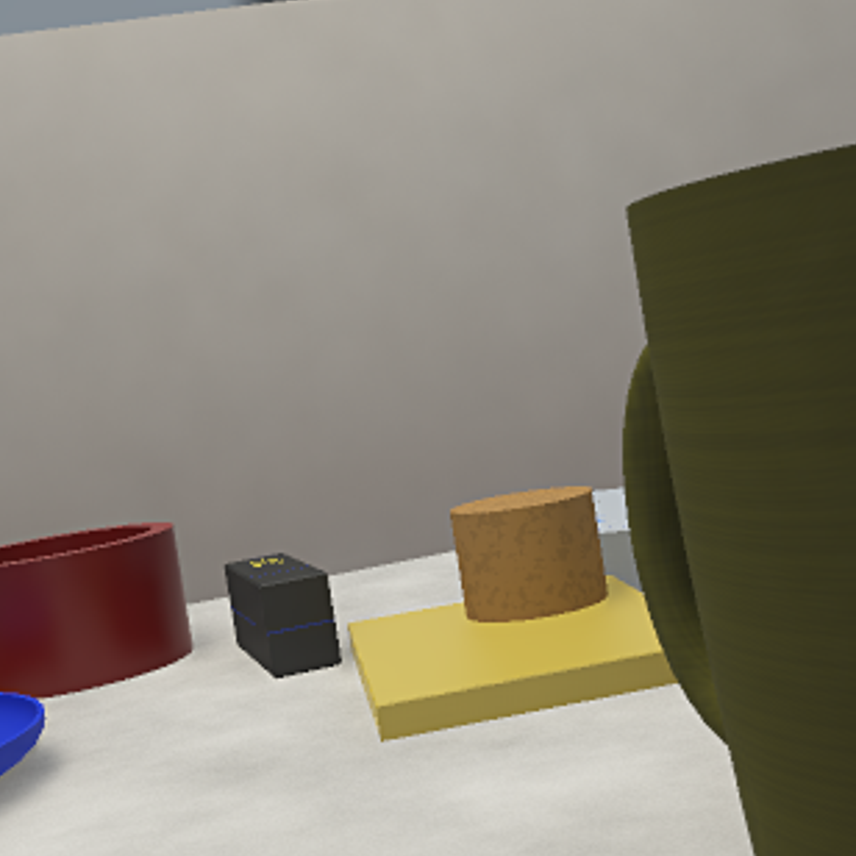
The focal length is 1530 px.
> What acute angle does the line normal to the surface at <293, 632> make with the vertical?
90 deg
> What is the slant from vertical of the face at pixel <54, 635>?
0 deg
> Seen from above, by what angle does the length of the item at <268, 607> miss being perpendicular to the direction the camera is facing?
74 deg
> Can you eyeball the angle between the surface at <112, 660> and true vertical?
0 deg
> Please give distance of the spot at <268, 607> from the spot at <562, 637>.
11 centimetres
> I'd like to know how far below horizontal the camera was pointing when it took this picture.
3 deg
